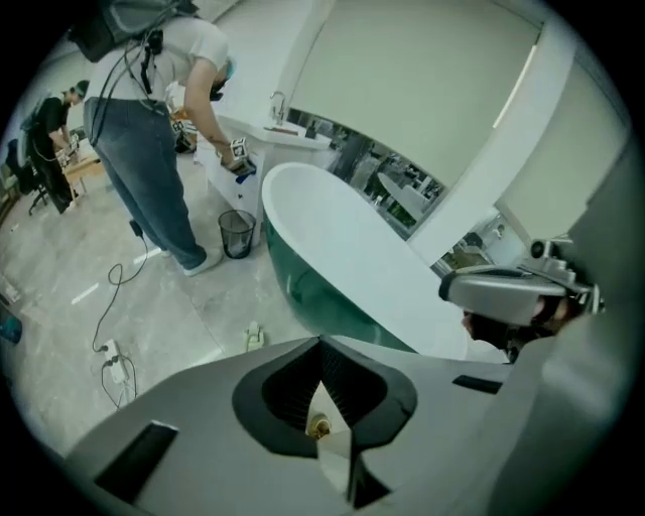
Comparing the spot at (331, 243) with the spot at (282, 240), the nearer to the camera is the spot at (282, 240).
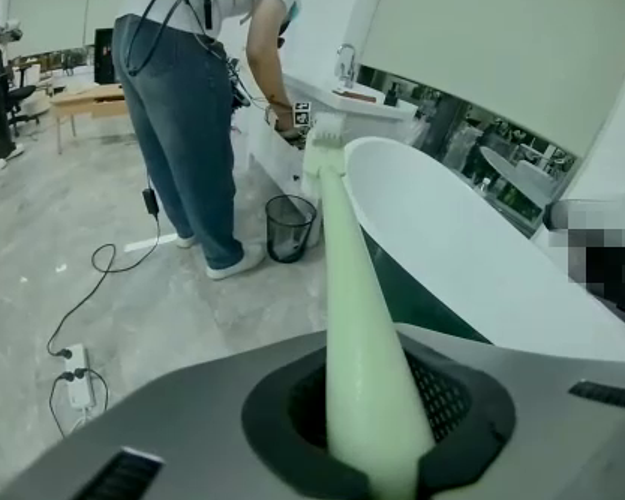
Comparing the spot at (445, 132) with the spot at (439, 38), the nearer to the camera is the spot at (439, 38).
